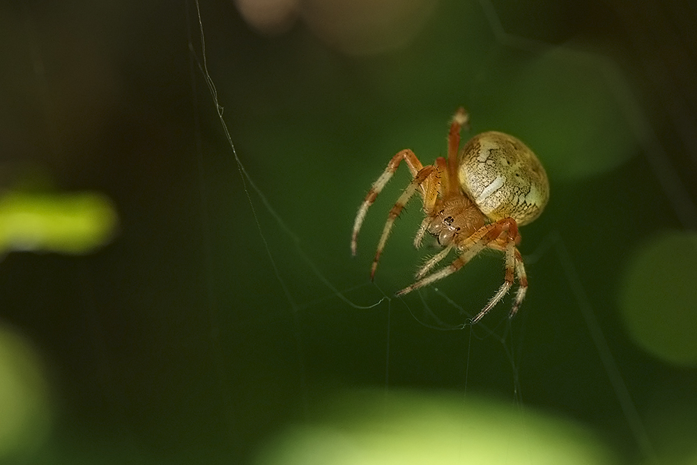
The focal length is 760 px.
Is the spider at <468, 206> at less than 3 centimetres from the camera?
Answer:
No
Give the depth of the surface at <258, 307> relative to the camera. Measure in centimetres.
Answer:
Around 9.3 centimetres
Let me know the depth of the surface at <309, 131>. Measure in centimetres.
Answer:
Around 10.3 centimetres
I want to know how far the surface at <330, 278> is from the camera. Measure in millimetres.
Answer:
Around 93 millimetres
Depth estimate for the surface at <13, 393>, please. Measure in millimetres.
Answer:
Around 87 millimetres
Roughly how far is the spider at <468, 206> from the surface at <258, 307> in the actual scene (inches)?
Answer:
Around 1.1 inches
